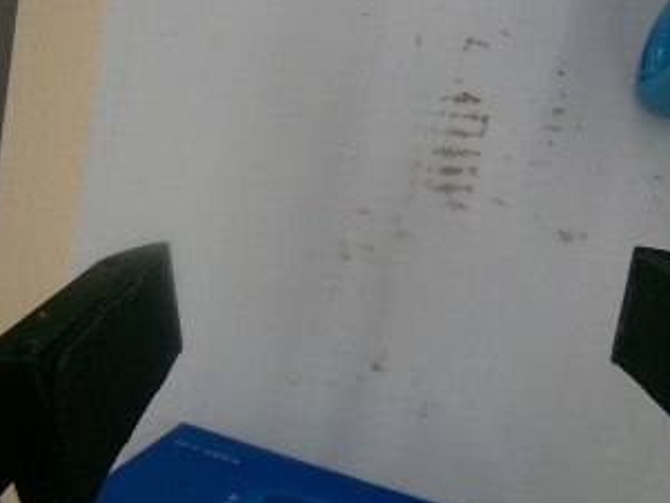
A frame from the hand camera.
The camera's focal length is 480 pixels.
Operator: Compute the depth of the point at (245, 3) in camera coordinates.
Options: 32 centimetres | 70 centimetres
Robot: 32 centimetres
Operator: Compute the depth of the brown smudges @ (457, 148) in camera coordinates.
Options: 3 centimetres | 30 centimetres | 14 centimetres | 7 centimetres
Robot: 30 centimetres
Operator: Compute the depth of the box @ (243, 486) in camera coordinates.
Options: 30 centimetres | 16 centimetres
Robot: 30 centimetres
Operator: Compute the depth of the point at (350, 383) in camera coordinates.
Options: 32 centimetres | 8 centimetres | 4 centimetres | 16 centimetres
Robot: 32 centimetres
